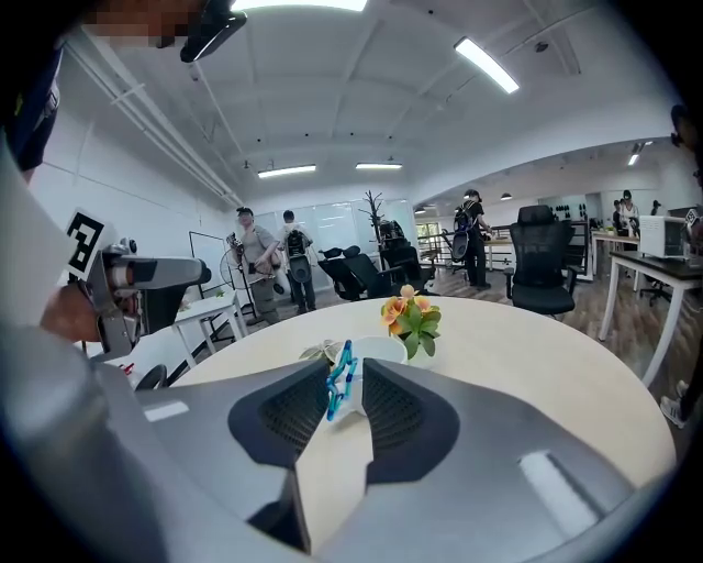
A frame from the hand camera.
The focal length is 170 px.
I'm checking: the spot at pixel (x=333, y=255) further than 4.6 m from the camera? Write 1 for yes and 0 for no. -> 0
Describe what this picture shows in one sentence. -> A gripper holds a blue looped object over a round, light-coloured table with a flower arrangement on it, while several people stand in the large white room behind.
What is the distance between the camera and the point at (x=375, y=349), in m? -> 0.25
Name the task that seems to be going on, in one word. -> Grasping
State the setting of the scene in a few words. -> A large white indoor workspace
